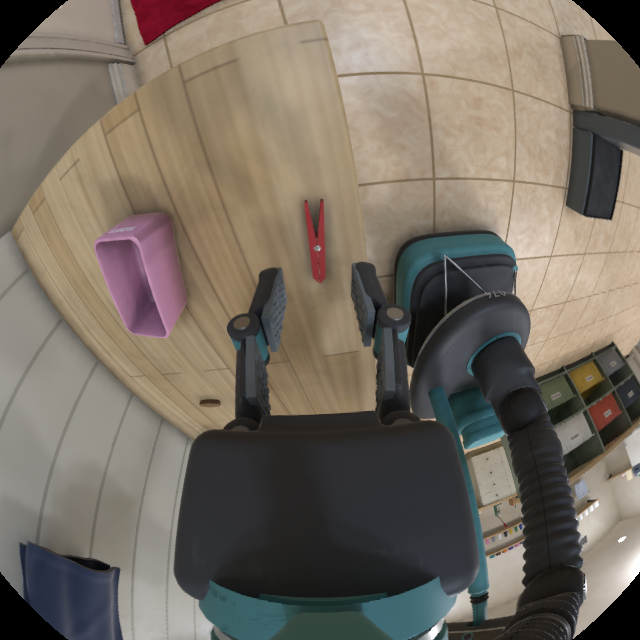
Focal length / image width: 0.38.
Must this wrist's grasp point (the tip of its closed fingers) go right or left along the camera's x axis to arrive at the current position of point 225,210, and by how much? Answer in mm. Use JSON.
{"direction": "left", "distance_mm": 73}

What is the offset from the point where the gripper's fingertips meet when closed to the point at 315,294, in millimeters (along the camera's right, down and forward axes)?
(-3, -10, 92)

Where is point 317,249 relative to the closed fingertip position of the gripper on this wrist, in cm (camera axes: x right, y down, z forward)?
(-0.1, -4.2, 5.1)

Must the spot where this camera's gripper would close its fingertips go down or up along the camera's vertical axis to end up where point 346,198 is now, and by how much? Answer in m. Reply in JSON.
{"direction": "up", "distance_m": 0.077}

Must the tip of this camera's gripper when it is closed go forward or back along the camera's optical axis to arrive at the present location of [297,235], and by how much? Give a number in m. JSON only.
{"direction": "forward", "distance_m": 0.052}

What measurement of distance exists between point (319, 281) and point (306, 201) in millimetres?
70

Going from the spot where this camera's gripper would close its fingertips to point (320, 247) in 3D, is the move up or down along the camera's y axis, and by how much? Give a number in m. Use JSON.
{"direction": "up", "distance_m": 0.043}

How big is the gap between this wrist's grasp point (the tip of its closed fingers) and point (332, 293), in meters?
0.093

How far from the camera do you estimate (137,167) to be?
13.2 centimetres

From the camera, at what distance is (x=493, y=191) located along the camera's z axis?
56.6 cm

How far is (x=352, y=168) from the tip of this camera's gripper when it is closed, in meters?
0.100

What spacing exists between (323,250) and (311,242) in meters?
0.012

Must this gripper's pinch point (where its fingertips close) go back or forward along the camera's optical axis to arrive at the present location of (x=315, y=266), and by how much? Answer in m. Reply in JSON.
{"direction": "forward", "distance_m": 0.062}

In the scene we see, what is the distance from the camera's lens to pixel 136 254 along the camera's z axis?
0.181 meters

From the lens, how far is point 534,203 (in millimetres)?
566

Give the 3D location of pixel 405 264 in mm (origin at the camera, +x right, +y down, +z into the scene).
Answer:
(239, -155, 647)

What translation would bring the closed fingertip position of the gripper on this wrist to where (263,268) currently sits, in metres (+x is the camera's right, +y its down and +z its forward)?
(-0.048, -0.031, 0.071)

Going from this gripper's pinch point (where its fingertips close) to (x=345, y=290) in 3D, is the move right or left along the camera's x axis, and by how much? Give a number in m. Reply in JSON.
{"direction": "right", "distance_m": 0.025}

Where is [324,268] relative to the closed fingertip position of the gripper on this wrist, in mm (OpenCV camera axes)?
(5, -29, 63)
